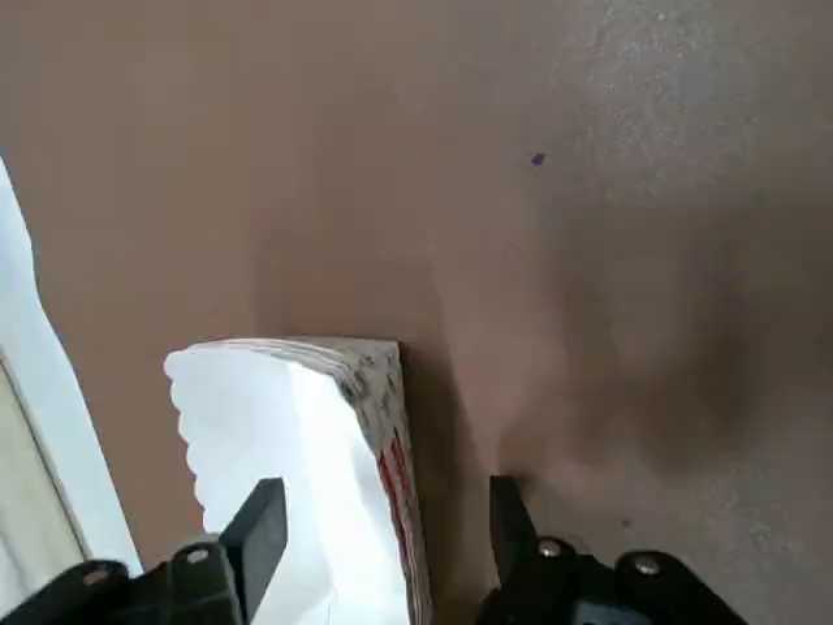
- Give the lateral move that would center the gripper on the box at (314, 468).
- 0.9 in to the left
